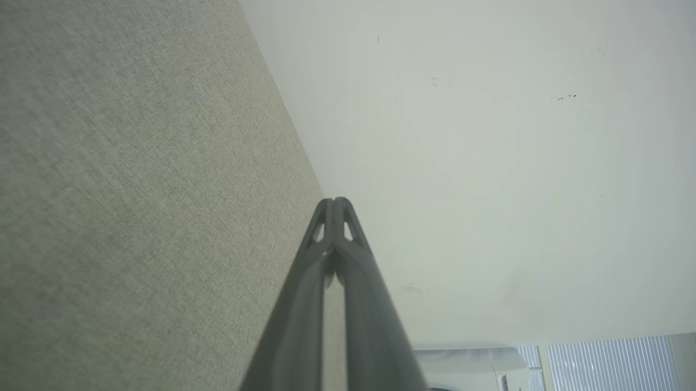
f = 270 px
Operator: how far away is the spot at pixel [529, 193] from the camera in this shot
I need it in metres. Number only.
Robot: 0.681
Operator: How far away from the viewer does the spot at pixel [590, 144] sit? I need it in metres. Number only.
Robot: 0.591
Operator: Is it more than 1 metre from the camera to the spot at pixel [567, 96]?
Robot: no
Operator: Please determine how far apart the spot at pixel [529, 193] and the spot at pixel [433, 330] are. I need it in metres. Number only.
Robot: 0.741
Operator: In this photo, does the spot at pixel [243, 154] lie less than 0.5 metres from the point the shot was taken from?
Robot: yes
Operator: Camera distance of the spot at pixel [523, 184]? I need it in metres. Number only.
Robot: 0.667
